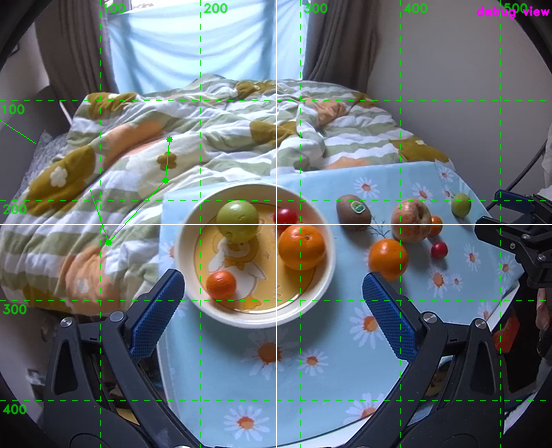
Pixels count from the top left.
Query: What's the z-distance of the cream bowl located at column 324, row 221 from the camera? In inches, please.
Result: 10.9 inches
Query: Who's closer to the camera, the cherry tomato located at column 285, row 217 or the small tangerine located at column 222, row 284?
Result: the small tangerine
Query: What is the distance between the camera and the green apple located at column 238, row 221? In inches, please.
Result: 9.7 inches
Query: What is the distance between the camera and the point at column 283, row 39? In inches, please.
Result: 43.1 inches
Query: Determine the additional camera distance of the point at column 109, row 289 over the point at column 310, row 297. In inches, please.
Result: 6.7 inches
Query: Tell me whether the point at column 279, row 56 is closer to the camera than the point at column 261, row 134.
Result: no
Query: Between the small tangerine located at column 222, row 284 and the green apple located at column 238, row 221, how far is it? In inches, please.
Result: 3.0 inches
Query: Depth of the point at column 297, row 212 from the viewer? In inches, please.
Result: 12.1 inches
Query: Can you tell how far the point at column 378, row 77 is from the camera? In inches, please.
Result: 42.1 inches
